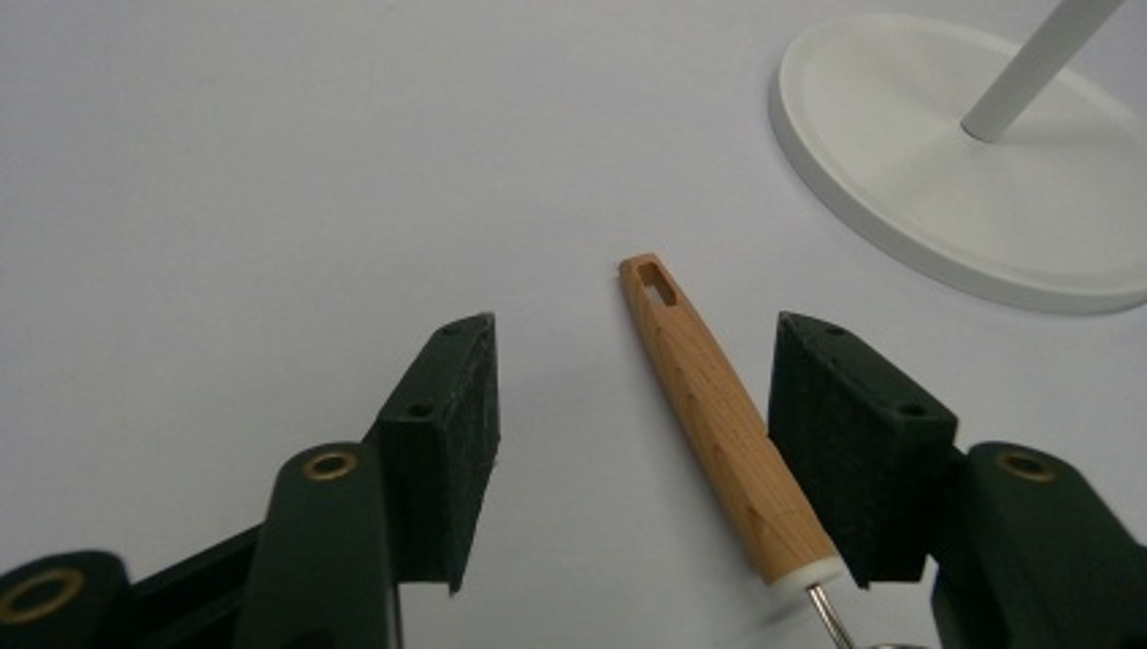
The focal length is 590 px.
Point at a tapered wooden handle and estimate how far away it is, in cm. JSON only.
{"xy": [793, 558], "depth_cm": 14.9}
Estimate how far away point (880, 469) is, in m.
0.072
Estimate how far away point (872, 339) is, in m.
0.219
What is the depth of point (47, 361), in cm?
17.8
